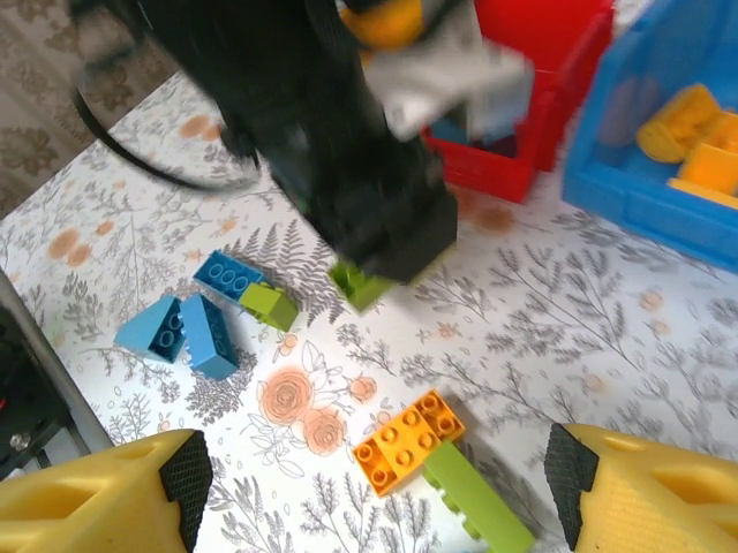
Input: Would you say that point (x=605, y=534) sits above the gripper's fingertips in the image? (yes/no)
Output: No.
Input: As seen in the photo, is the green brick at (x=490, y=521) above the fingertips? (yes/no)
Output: No.
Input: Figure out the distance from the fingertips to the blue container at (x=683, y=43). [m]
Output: I estimate 0.355 meters.
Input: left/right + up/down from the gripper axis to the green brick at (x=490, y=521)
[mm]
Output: To center the green brick at (x=490, y=521) on the tool axis, the gripper moves 57 millimeters to the right and 130 millimeters down.
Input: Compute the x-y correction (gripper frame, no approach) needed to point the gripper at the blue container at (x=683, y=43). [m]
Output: Move the gripper 0.213 meters to the right and 0.087 meters up.
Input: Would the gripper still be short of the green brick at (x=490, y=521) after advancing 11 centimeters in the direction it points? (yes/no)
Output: no
